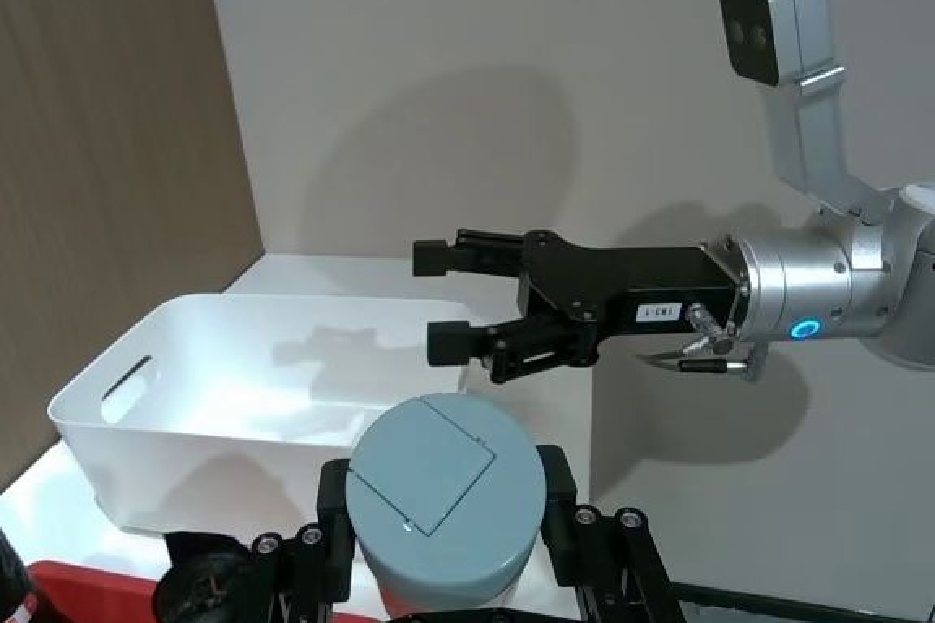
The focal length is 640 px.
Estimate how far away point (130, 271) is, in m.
0.698
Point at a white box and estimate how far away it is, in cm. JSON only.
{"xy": [179, 459], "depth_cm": 43.8}
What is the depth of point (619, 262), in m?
0.312
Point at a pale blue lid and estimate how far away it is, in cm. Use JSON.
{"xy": [445, 481], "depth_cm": 16.3}
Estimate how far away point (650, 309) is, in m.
0.292
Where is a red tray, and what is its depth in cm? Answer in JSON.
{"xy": [107, 602], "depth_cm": 37.7}
